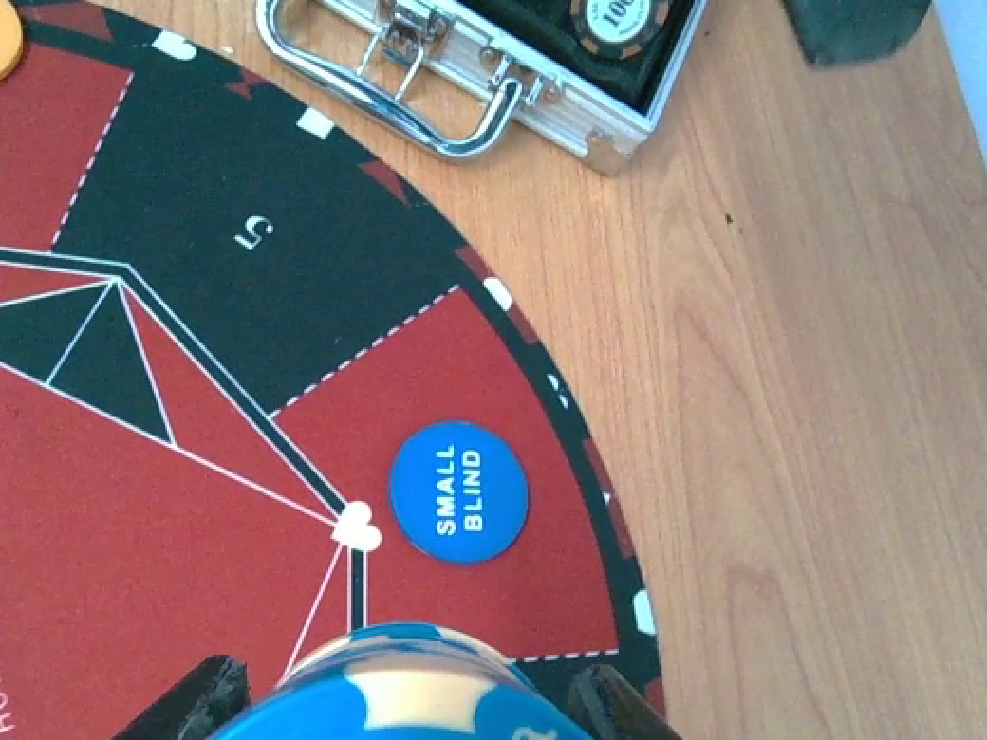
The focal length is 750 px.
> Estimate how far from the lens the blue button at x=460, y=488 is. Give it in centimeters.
25.0 centimeters, roughly.
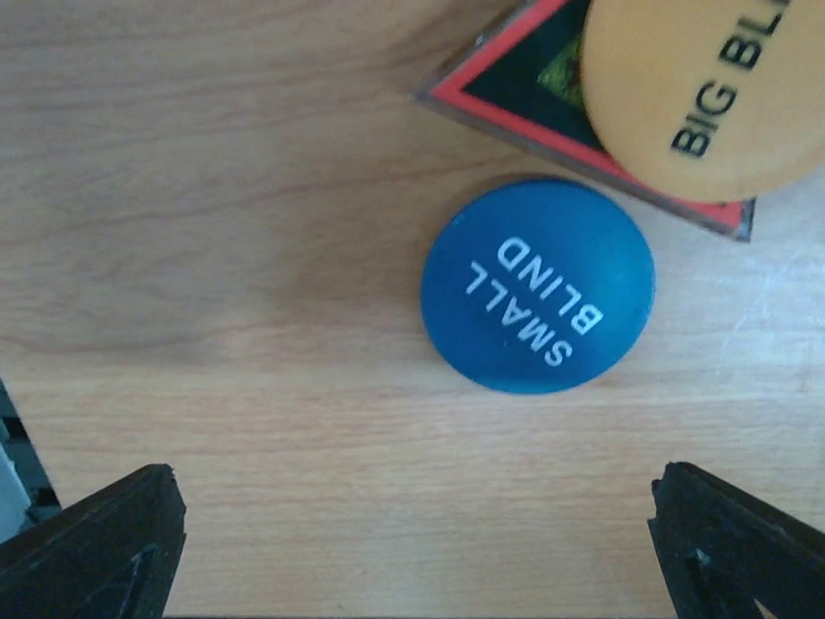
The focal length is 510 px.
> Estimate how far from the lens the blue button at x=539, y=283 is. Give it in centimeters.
10.2 centimeters, roughly.
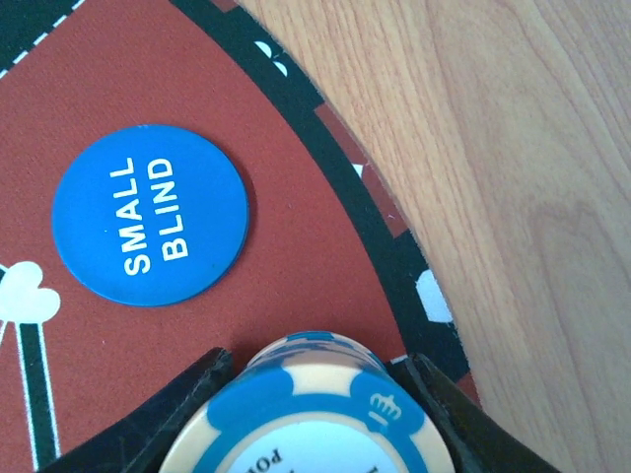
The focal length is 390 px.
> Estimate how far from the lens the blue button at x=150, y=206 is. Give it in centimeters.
9.9 centimeters, roughly.
